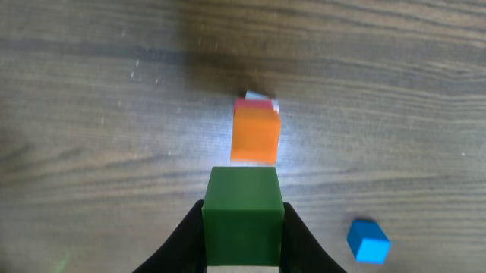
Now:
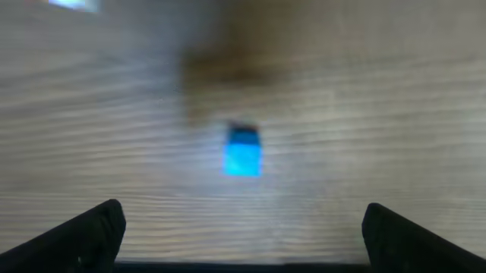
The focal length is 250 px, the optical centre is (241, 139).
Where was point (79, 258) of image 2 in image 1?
on the gripper
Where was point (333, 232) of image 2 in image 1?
out of view
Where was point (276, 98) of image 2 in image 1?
[400, 200]
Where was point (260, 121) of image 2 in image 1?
[383, 215]
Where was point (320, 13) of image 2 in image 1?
[450, 145]
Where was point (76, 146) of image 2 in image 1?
hidden
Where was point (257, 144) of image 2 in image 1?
[387, 238]
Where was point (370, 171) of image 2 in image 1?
[463, 256]
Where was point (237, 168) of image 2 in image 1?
[370, 256]
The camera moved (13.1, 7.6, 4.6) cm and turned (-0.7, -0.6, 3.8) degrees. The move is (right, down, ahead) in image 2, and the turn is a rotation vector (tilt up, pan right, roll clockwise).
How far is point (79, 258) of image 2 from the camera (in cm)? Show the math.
In image 1: it moves with the camera, so can't triangulate
Depth ≈ 7.3 cm
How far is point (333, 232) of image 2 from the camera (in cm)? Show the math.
In image 1: out of view, so can't triangulate
Depth ≈ 23.4 cm
